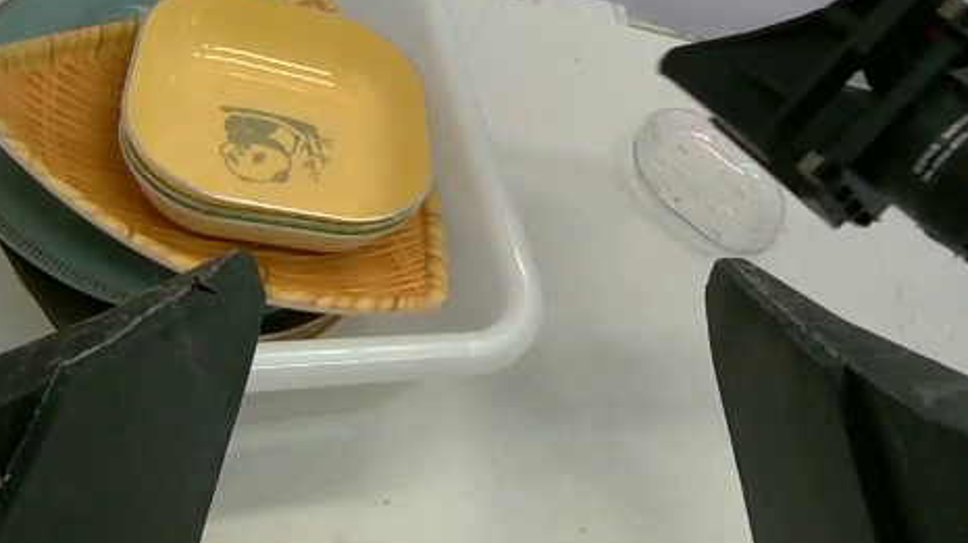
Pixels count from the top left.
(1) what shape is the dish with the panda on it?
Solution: It's a square with rounded corners.
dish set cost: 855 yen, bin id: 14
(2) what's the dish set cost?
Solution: 855 yen
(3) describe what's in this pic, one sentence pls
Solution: A robot gripper's dark jaws are over a white surface, with a white bin of stacked dishes on the left, a clear dish lying to the right and another black device at the upper right.
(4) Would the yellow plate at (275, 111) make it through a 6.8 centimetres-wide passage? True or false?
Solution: False.
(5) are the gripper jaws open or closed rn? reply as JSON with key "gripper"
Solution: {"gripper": "open"}
